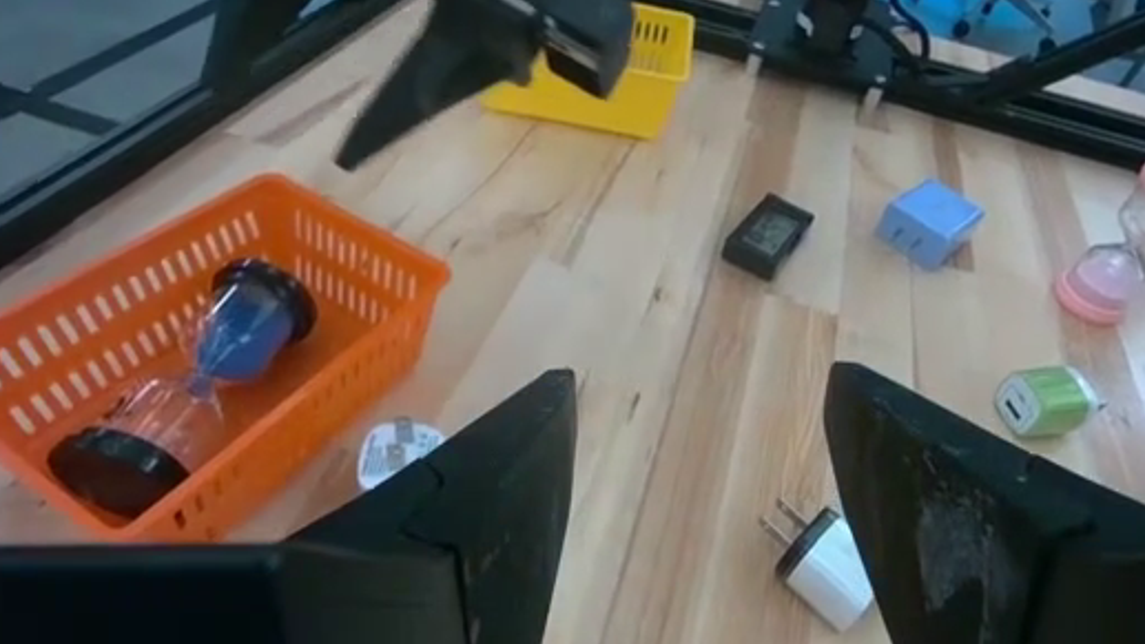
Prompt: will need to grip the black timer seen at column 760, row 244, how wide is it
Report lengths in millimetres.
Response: Probably around 37 millimeters.

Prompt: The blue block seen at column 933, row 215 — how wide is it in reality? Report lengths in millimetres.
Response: About 48 millimeters across.

